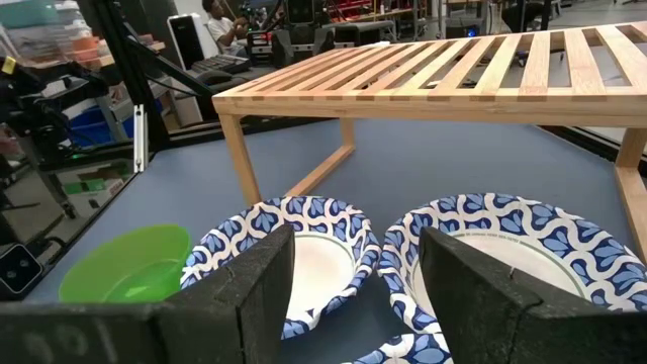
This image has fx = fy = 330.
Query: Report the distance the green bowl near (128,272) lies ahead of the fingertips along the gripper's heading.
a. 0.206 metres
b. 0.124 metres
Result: a
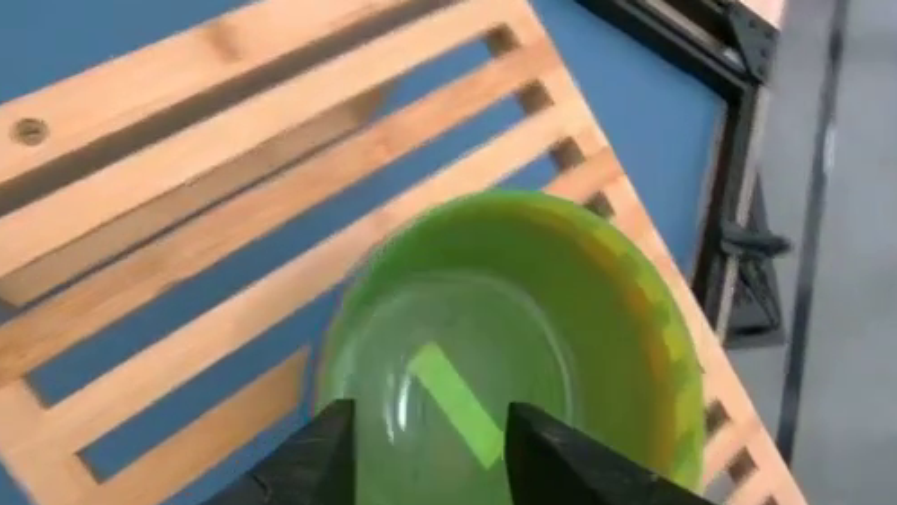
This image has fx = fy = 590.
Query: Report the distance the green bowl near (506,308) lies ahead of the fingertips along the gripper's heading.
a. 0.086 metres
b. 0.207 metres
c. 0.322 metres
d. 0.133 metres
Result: a
